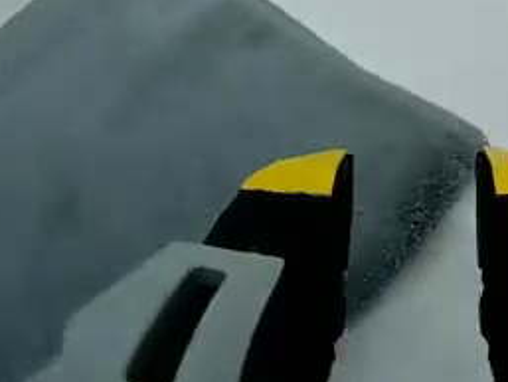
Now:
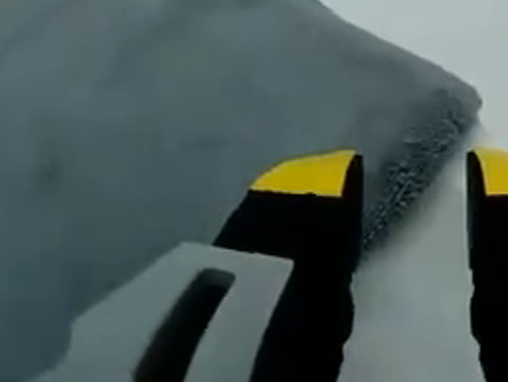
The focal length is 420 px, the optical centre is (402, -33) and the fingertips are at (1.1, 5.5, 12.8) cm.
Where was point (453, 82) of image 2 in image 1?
[459, 123]
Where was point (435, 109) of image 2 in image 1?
[444, 151]
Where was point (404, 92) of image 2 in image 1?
[411, 133]
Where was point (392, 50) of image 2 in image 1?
[395, 91]
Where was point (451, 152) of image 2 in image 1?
[461, 191]
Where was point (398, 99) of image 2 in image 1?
[406, 140]
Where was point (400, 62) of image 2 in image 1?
[404, 103]
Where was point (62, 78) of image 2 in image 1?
[67, 110]
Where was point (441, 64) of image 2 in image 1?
[444, 106]
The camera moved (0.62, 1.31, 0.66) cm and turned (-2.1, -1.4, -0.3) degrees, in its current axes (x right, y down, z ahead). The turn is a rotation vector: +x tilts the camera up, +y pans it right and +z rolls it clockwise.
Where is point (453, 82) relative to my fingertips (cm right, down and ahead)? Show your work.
In image 1: (459, 123)
Lens distortion: too large to triangulate
Depth by eye: about 16.1 cm
Right of the camera: about 2.0 cm
Down from the camera: about 4.6 cm
Offset = (right, down, depth) - fingertips = (2.0, 4.6, 16.1) - (1.1, 5.5, 12.8) = (0.9, -0.9, 3.3) cm
Between the fingers? no
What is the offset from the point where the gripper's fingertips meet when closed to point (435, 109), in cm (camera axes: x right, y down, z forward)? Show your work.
In image 1: (444, 151)
Lens distortion: too large to triangulate
Depth by eye: about 15.2 cm
Right of the camera: about 1.3 cm
Down from the camera: about 5.4 cm
Offset = (right, down, depth) - fingertips = (1.3, 5.4, 15.2) - (1.1, 5.5, 12.8) = (0.2, -0.1, 2.4) cm
Between the fingers? no
